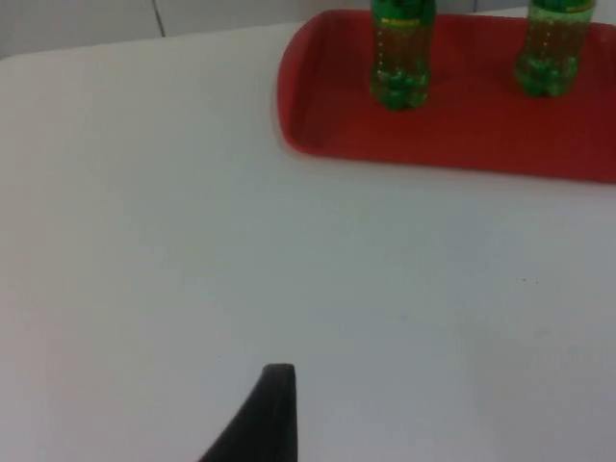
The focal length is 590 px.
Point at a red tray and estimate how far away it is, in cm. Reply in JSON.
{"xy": [477, 122], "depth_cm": 59.9}
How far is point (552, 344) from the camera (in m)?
0.444
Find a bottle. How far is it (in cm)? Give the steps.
Pixel: (402, 21)
Edge pixels: (376, 54), (430, 55)
Size in the image = √((430 − 376)² + (55 − 54)²) = 54 px
True size ≈ 5.3 cm
Distance = focal length × true size / size in the image = 590 × 5.3 / 54 = 57.9 cm
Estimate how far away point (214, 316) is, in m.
0.471
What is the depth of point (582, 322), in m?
0.454
